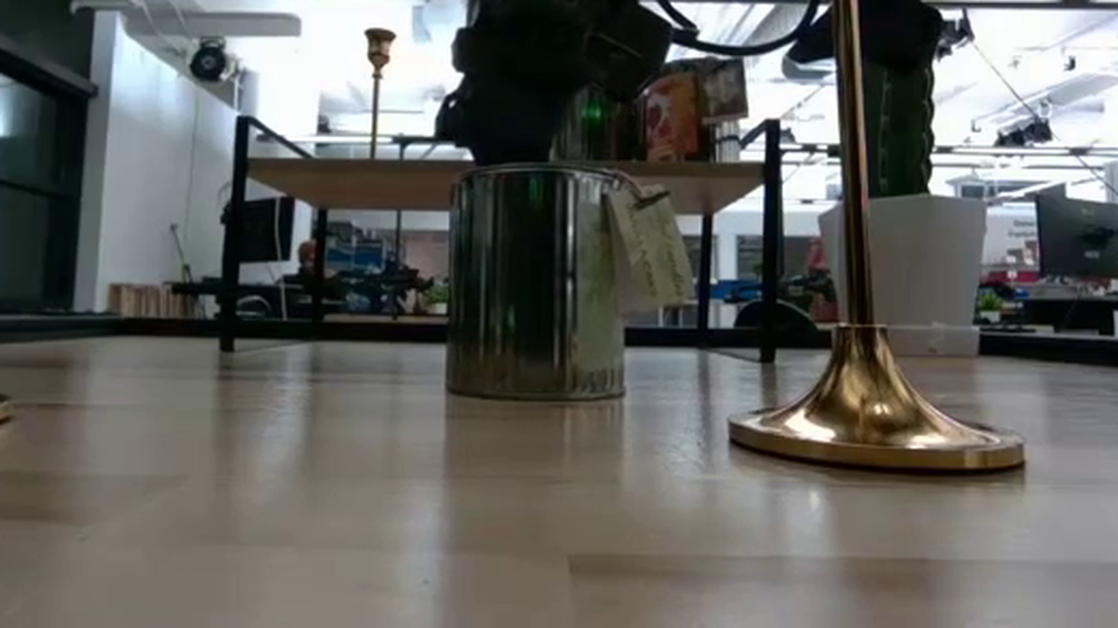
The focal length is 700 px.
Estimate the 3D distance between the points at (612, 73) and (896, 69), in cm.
19.3
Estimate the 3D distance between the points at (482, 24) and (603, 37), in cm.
6.4
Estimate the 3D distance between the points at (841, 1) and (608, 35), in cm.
15.2
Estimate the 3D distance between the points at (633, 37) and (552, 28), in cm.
6.3
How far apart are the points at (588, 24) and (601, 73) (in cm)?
4.1
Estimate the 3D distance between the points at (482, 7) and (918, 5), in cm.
26.9
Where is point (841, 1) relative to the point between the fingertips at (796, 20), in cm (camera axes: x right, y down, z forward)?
4.1, -2.3, 3.7
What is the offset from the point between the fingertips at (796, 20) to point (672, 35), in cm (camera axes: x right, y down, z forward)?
-6.4, 0.5, 0.9
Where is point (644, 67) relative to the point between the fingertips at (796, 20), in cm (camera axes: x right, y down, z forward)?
-7.9, 2.4, 0.4
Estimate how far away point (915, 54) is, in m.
0.417
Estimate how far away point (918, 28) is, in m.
0.393
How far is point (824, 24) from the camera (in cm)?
39.7
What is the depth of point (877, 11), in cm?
39.6
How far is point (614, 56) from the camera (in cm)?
37.4
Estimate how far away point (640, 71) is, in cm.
37.8
